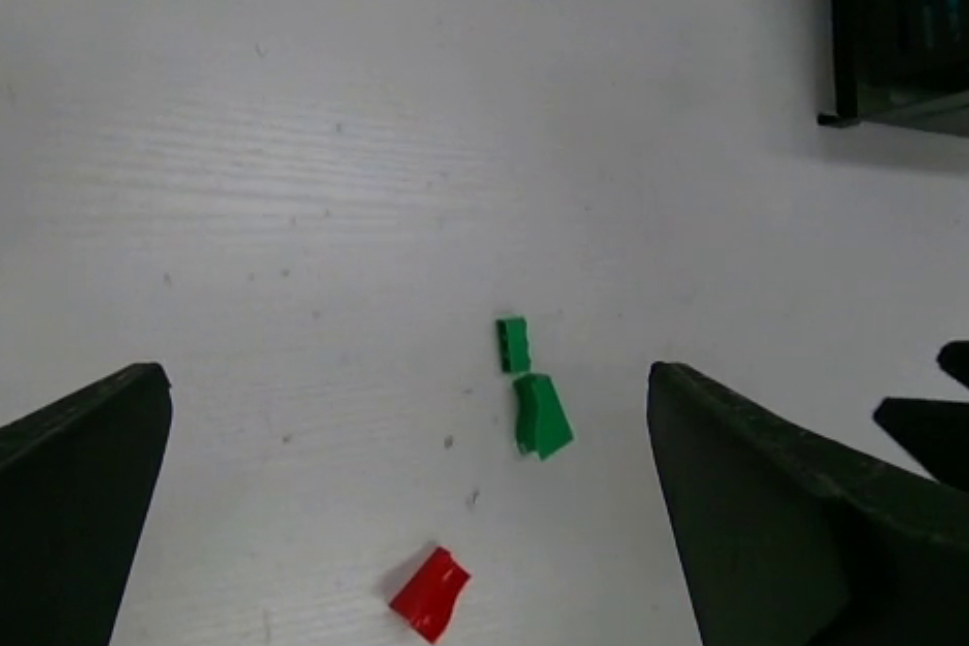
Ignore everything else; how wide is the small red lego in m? 0.029
